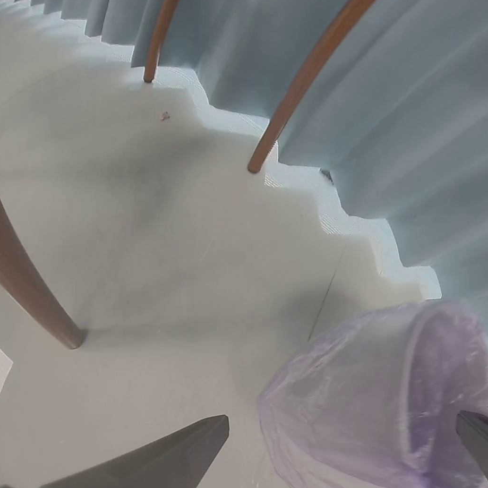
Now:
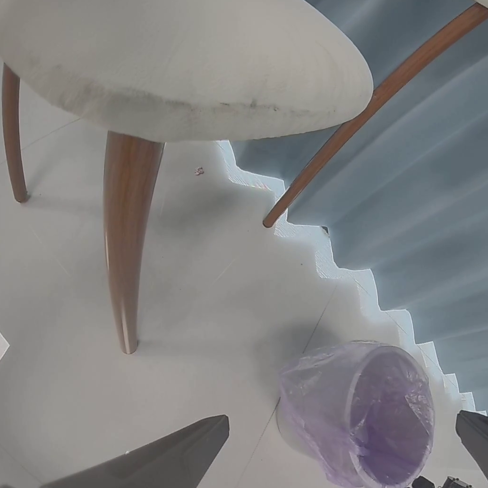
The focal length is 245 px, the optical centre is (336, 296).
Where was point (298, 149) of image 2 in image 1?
[284, 74]
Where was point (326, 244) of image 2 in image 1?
[330, 191]
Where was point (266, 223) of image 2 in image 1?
[251, 167]
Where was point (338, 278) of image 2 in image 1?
[348, 233]
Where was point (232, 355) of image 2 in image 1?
[218, 338]
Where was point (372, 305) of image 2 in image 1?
[392, 262]
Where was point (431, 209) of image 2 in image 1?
[464, 124]
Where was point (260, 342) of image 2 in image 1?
[255, 317]
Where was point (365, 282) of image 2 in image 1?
[381, 235]
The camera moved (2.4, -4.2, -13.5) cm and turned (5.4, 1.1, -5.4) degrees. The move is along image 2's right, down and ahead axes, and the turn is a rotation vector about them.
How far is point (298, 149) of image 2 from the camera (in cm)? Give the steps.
In image 1: (284, 74)
Lens distortion: too large to triangulate
Depth by eye: about 54.1 cm
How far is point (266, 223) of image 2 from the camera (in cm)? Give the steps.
In image 1: (251, 167)
Lens distortion: too large to triangulate
Depth by eye: about 60.4 cm
